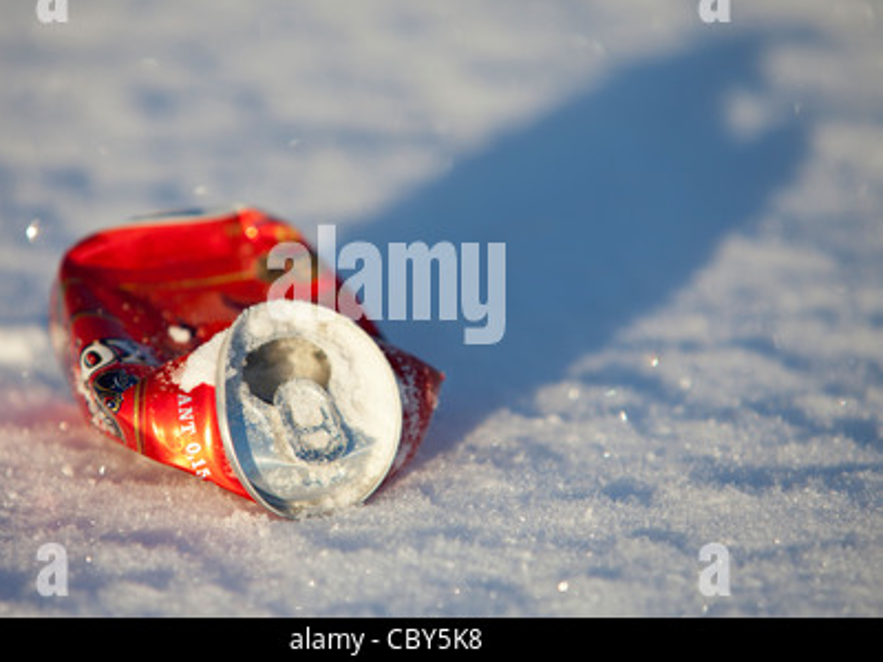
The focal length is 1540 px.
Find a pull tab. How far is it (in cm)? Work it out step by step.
Pixel: (310, 422)
Endpoints: (290, 380), (332, 460)
Apparent span = sqrt((332 - 290)**2 + (460 - 380)**2) = 90 px
Real span ~ 2.2 cm
Depth = focal length * real span / apparent span = 1540 * 2.2 / 90 = 37.6 cm
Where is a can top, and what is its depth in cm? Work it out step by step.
Pixel: (305, 409)
Endpoints: (274, 303), (336, 508)
Apparent span = sqrt((336 - 274)**2 + (508 - 303)**2) = 214 px
Real span ~ 5.3 cm
Depth = focal length * real span / apparent span = 1540 * 5.3 / 214 = 38.1 cm
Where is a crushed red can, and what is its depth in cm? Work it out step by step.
Pixel: (237, 362)
Endpoints: (60, 265), (409, 455)
Apparent span = sqrt((409 - 60)**2 + (455 - 265)**2) = 397 px
Real span ~ 10.1 cm
Depth = focal length * real span / apparent span = 1540 * 10.1 / 397 = 39.2 cm
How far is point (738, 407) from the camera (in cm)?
44.6
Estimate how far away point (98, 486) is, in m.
0.396
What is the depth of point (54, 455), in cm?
41.1
